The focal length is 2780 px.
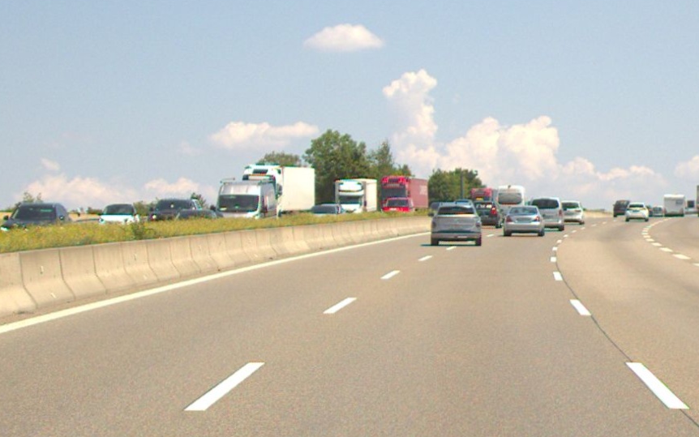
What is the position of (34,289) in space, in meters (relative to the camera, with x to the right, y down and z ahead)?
(-4.27, 0.95, 37.89)

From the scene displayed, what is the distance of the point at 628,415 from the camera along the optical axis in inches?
776

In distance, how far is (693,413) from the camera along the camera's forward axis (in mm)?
20024

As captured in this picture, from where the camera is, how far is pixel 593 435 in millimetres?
18090

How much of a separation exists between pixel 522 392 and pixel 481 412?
1959mm

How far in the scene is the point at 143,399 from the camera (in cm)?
2112

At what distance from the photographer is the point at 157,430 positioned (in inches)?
725

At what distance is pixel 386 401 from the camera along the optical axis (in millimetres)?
21073

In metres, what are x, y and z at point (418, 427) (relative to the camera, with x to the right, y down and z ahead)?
(0.46, 1.41, 18.77)

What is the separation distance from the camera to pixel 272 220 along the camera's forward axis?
243 ft

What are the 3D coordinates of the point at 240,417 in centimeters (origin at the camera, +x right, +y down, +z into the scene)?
(-76, 138, 1939)

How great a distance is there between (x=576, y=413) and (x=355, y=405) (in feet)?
5.45

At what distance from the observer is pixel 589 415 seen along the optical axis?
776 inches

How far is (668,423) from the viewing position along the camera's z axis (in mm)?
19264

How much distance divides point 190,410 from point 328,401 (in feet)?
4.59
